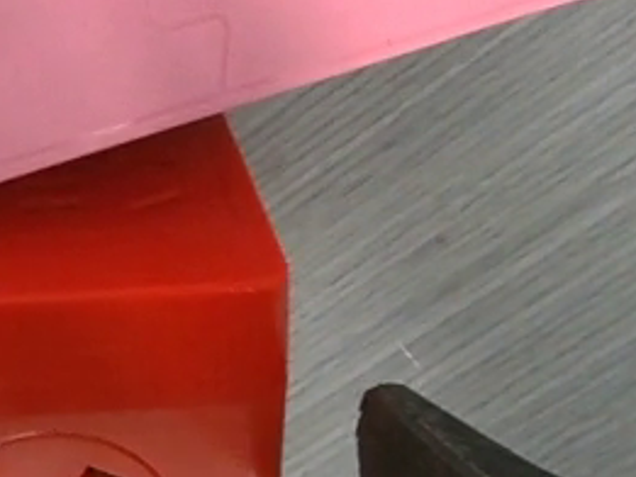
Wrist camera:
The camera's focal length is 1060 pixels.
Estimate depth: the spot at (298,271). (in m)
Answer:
0.190 metres
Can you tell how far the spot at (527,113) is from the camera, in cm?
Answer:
18.5 centimetres
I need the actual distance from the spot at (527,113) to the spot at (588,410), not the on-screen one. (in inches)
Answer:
2.6 inches
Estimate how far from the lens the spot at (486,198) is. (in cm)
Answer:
19.1 centimetres
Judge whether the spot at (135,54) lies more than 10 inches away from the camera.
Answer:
no
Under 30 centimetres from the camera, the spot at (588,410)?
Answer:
yes
